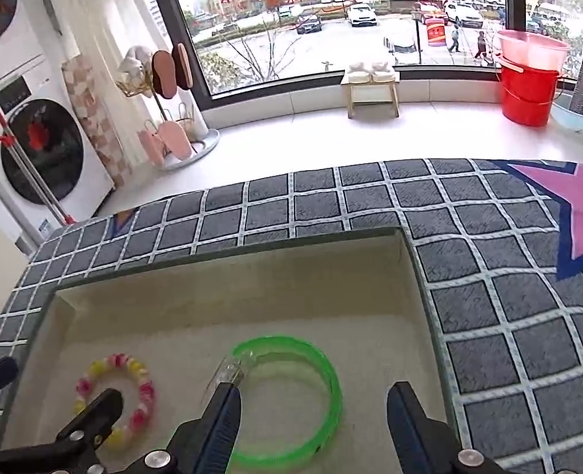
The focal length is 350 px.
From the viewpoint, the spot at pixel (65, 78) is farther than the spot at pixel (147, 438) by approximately one hundred eighteen centimetres.
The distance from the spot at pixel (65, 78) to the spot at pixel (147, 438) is one hundred eighty-two centimetres.
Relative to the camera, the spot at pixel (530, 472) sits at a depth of eleven centimetres.
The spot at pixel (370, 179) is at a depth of thirty-one centimetres.
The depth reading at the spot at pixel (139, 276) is twenty-four centimetres.
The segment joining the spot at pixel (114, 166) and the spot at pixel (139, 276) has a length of one hundred seventy-seven centimetres.
